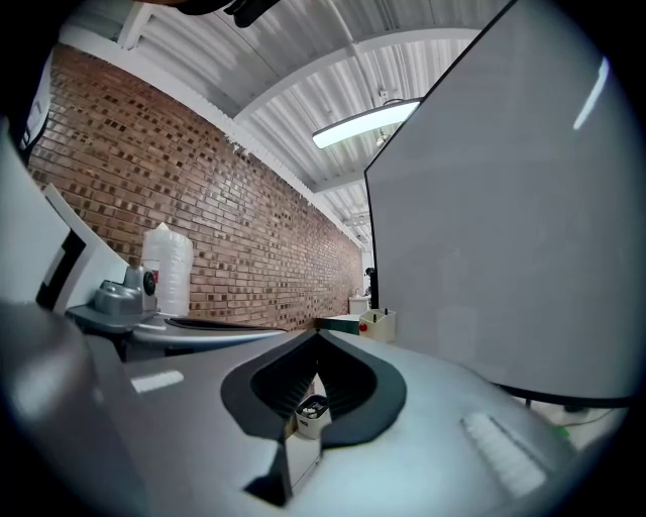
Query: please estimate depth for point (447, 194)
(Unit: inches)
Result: 13.5
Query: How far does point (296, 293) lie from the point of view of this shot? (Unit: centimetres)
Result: 187.5
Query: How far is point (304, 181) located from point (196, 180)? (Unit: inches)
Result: 77.3
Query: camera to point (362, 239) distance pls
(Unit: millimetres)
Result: 4704
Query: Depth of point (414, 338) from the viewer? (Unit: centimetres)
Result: 42.8
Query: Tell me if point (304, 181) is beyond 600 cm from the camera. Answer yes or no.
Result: no
